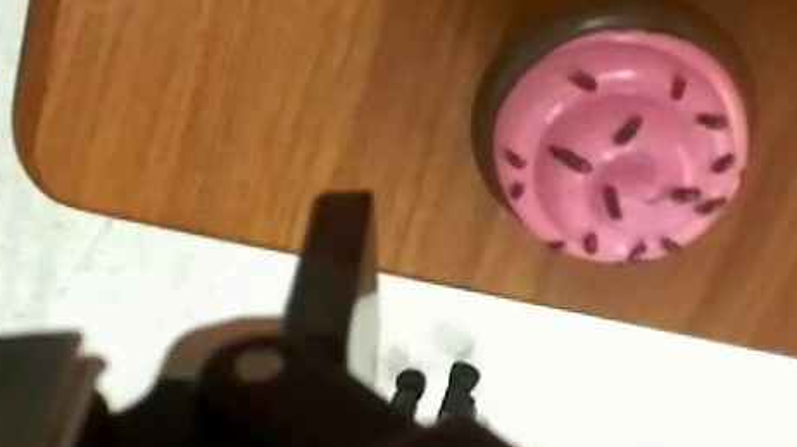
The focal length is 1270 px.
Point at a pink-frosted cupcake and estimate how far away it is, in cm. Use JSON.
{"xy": [609, 133], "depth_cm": 20.4}
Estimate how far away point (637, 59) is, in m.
0.206
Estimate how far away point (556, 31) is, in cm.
21.2
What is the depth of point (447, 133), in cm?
25.1
